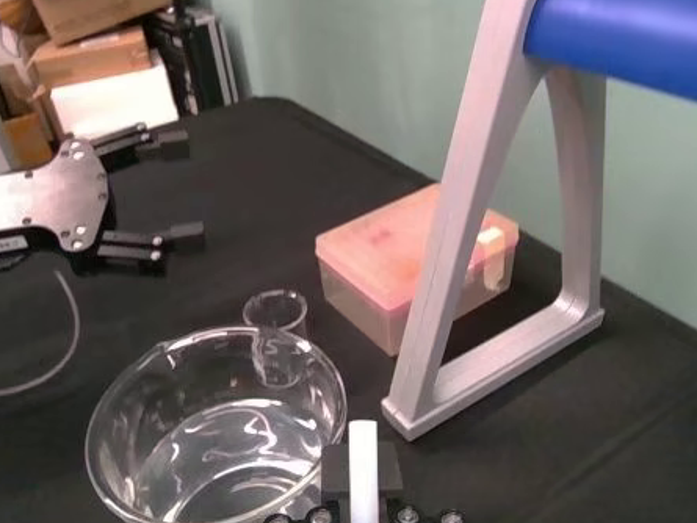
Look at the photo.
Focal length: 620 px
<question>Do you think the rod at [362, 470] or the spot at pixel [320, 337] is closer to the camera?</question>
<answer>rod at [362, 470]</answer>
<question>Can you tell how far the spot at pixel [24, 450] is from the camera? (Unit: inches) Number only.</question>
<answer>14</answer>
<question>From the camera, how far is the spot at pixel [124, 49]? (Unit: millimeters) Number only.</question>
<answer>1549</answer>
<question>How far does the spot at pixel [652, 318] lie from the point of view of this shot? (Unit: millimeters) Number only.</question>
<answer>412</answer>
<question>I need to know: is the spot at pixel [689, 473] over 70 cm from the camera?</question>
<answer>nope</answer>
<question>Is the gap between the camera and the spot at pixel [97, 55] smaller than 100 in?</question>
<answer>yep</answer>
